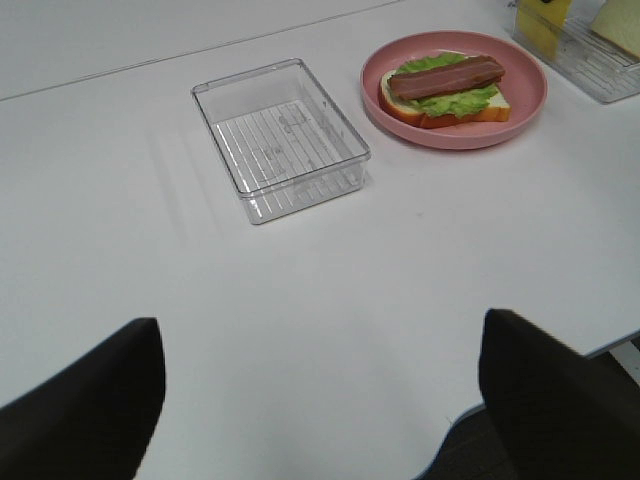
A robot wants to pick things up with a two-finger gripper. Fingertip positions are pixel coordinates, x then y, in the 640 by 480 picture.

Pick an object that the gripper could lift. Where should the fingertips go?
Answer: [[307, 123], [345, 111]]

